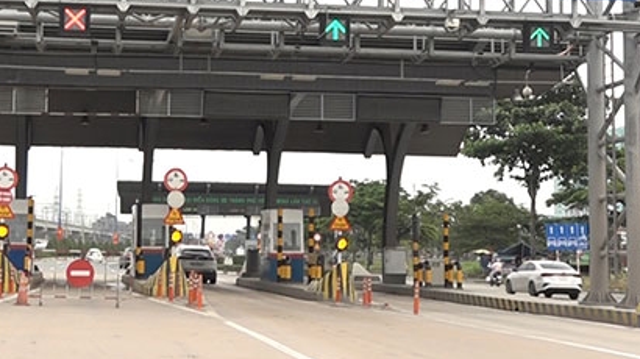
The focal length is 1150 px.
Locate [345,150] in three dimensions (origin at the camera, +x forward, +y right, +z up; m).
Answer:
(54.13, 1.20, 1.36)

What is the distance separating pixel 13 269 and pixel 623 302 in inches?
642

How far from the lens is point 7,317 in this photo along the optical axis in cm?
2013

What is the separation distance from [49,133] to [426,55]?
933 inches

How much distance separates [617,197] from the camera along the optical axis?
89.1 feet

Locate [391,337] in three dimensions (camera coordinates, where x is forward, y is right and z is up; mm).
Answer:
(18445, 1115, -2504)

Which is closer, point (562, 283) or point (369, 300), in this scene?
point (369, 300)

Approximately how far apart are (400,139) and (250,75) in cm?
1182

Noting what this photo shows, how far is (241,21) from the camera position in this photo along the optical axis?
26180 millimetres

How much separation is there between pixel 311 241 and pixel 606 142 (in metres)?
14.4

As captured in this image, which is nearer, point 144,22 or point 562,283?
point 144,22

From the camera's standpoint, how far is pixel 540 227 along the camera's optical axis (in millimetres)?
76211

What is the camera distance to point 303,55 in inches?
1321

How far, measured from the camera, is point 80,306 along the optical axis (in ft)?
81.6

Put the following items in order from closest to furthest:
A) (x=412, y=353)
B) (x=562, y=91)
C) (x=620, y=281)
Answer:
(x=412, y=353) < (x=620, y=281) < (x=562, y=91)

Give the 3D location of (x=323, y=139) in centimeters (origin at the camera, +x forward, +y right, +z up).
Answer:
(5262, 17, 182)

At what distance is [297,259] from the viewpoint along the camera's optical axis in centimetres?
4448

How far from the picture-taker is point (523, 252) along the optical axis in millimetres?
63871

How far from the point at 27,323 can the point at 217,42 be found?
13681 millimetres

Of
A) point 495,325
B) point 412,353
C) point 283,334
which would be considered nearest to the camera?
point 412,353

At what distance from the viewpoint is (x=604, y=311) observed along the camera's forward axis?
84.3 ft

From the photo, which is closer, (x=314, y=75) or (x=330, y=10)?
(x=330, y=10)

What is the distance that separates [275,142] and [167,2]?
74.7 ft
